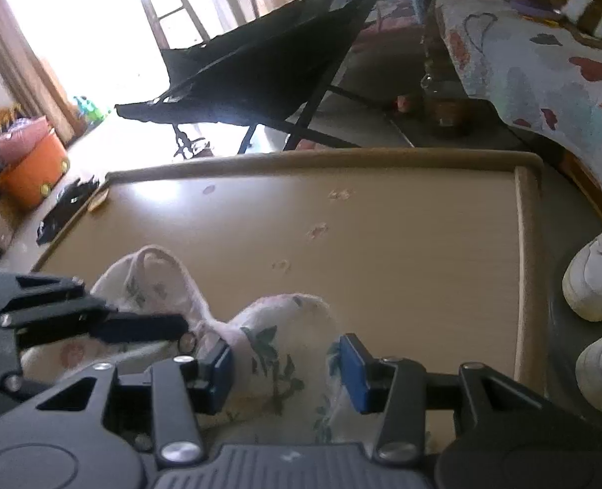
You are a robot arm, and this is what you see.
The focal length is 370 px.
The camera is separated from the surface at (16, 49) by 1.992 m.
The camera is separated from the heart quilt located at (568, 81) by 0.451 m.
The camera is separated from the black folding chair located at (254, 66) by 0.676 m.
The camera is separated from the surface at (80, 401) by 0.071 m.
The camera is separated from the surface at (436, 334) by 0.174 m.
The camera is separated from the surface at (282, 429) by 0.141 m.
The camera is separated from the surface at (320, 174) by 0.303 m.
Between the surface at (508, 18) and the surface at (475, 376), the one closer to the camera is the surface at (475, 376).
